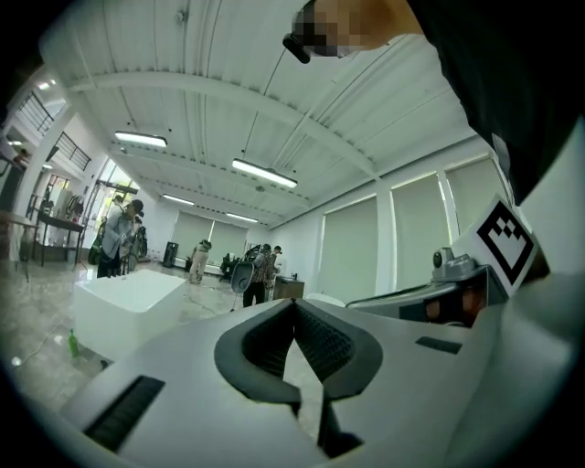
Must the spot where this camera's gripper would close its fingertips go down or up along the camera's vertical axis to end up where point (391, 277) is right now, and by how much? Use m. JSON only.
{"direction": "down", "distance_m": 0.607}

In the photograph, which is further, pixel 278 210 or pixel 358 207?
pixel 278 210

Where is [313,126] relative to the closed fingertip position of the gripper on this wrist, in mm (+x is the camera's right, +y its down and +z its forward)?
(257, -1411, 1399)

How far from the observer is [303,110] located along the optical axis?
1.40m

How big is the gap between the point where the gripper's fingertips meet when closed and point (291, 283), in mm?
3427

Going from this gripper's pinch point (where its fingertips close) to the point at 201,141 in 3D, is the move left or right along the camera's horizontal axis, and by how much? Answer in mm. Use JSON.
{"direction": "left", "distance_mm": 1638}

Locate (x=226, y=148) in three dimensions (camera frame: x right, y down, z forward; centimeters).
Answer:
(-120.8, -153.5, 216.1)

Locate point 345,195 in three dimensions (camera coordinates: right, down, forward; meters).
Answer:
(1.201, -0.837, 2.932)

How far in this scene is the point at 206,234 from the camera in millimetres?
4554

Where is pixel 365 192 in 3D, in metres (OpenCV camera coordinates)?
(1.426, -0.786, 2.476)

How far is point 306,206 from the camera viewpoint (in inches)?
146.47

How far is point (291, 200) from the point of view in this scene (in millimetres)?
3522

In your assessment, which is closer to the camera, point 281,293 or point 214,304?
point 214,304

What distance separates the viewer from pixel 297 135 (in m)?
1.81

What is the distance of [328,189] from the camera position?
3.12 metres

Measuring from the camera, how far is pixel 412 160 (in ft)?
4.99

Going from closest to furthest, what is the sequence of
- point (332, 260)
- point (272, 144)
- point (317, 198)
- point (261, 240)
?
point (272, 144) → point (332, 260) → point (317, 198) → point (261, 240)

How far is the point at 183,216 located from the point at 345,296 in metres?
5.52

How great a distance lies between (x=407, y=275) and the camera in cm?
160.3

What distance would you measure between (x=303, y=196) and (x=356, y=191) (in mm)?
1411

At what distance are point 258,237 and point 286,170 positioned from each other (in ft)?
10.12

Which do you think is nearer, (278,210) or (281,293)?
(281,293)

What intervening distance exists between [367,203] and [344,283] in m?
1.65

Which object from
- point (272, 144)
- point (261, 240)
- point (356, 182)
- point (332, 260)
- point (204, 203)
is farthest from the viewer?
point (261, 240)

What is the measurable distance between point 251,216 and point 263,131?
3.47 metres

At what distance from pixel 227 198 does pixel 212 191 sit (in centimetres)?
56.3

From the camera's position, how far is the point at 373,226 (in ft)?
7.45
